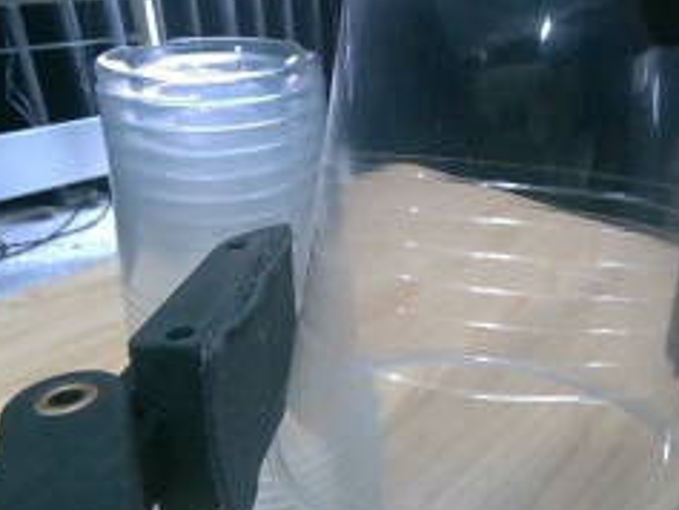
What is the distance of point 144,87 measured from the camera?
137 millimetres

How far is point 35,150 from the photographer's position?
1.603m

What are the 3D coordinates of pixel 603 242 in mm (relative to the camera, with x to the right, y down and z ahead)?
(30, -2, 68)

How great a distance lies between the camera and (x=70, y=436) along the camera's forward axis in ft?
0.212

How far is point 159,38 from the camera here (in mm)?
1620

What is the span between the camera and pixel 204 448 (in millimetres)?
71

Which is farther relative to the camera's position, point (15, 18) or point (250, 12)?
point (250, 12)

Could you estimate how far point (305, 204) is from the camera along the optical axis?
145mm

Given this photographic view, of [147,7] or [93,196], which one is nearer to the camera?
[147,7]

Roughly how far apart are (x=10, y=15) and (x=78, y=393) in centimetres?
205.1

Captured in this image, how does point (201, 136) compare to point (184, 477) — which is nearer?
point (184, 477)

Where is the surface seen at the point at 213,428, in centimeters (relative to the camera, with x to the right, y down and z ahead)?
(-1.3, 1.9, 7.1)

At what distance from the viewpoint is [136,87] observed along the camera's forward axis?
0.138 meters

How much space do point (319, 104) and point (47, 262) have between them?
180.1 centimetres

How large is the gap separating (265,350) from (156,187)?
7.0 cm

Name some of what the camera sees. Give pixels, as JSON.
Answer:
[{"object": "clear plastic cup", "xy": [497, 339]}]

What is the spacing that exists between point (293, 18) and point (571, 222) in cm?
243.3

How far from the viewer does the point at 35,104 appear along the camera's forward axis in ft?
6.271
